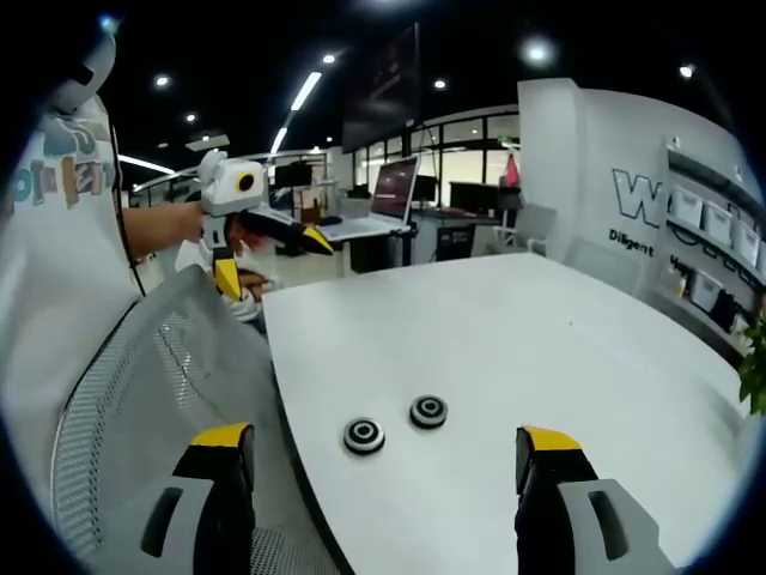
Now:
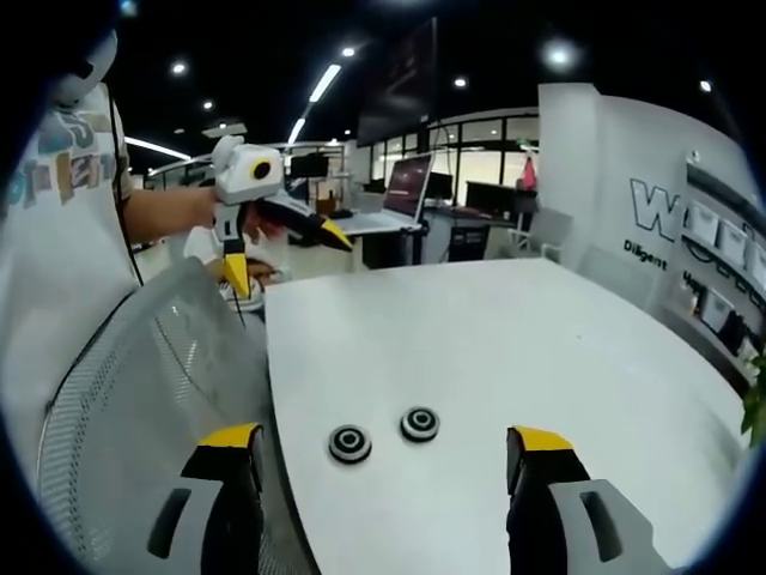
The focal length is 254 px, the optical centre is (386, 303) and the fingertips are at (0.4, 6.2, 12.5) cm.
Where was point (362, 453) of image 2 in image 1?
[376, 444]
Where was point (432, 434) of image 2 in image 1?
[441, 420]
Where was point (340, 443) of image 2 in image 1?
[354, 435]
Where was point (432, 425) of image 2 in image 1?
[441, 412]
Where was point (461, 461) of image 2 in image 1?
[471, 445]
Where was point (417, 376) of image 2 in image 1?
[419, 369]
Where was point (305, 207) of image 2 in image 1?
[287, 217]
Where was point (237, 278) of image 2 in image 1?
[231, 285]
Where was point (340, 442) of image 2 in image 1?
[354, 434]
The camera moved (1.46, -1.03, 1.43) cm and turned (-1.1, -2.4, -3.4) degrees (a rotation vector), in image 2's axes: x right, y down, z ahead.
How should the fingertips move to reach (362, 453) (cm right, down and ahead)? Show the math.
Match in image 1: (376, 444)
Lens distortion: noticeable, but triangulation still works here
Without the rotation = (376, 444) rotated by (1.1, 2.4, 3.4) degrees = (379, 437)
Disparity in x = 379 - 362 = 17 px
Pixels from centre = 379 - 386 = -7 px
Depth = (focal length × move right - pixels from centre × move ahead) / disparity = (254 × 1.46 - (-7) × 1.43) / 17 = (370.84 - (-10.01)) / 17 = 380.85 / 17 = 22.4 cm
Right of the camera ≈ -2.3 cm
Down from the camera ≈ 15.2 cm
Offset = (right, down, depth) - fingertips = (-2.3, 15.2, 22.4) - (0.4, 6.2, 12.5) = (-2.7, 9.0, 9.9) cm
Between the fingers? no
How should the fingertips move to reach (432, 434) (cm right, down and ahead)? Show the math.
Match in image 1: (441, 420)
Lens distortion: too large to triangulate
Estimated depth ≈ 24.0 cm
Right of the camera ≈ 4.9 cm
Down from the camera ≈ 13.8 cm
Offset = (right, down, depth) - fingertips = (4.9, 13.8, 24.0) - (0.4, 6.2, 12.5) = (4.5, 7.6, 11.5) cm
Between the fingers? no
